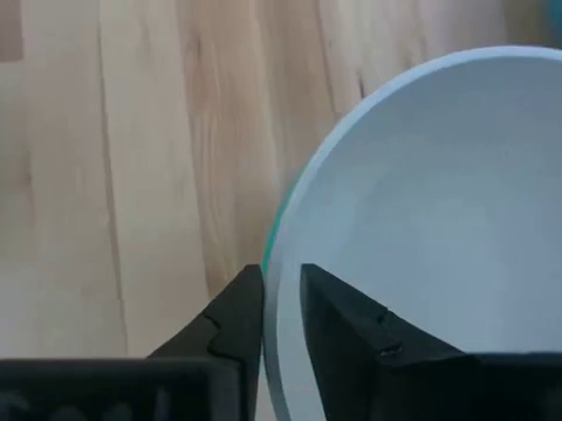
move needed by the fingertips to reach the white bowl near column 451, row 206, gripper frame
Right 6.6 centimeters; up 0.9 centimeters; forward 3.5 centimeters.
